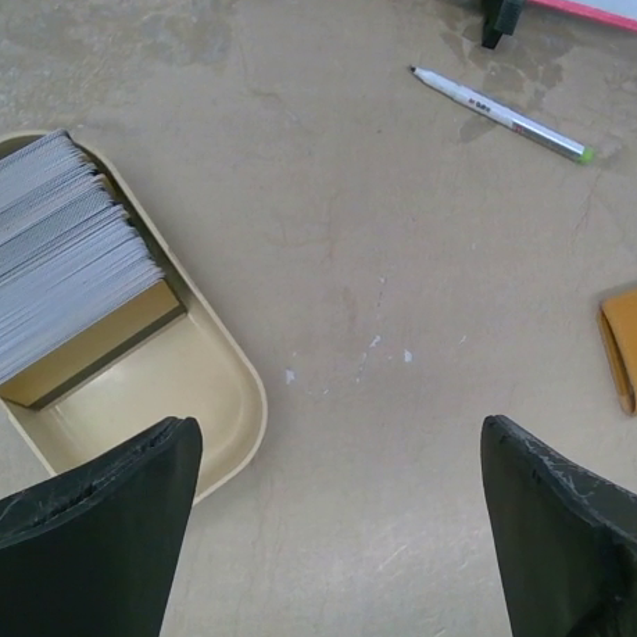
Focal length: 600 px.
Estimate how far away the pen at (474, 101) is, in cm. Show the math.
Real span ≈ 13.0 cm
Opposite edges: (411, 70), (590, 159)
Span in the image = sqrt((590 - 411)^2 + (159 - 70)^2) = 200 px
Depth = focal length * real span / span in the image = 600 * 13.0 / 200 = 39.0 cm
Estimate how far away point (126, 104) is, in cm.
32.2
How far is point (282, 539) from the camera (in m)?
0.33
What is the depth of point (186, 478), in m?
0.14
